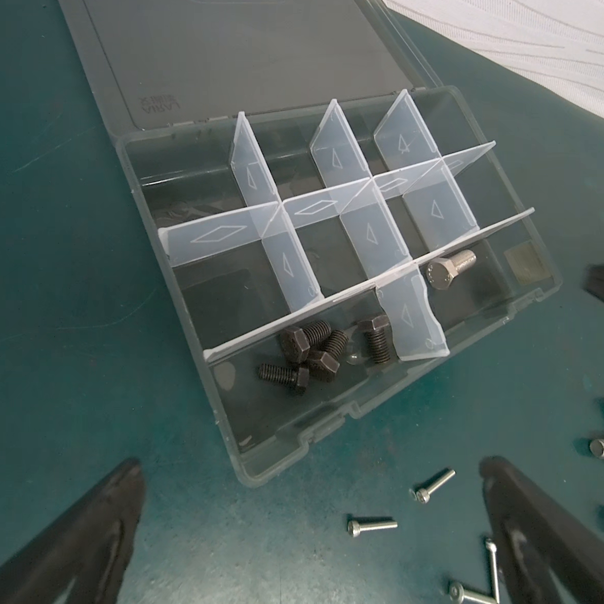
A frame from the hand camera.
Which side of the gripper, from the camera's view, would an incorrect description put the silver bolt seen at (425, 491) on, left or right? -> Left.
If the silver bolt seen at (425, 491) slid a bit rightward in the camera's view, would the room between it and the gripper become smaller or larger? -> Larger.
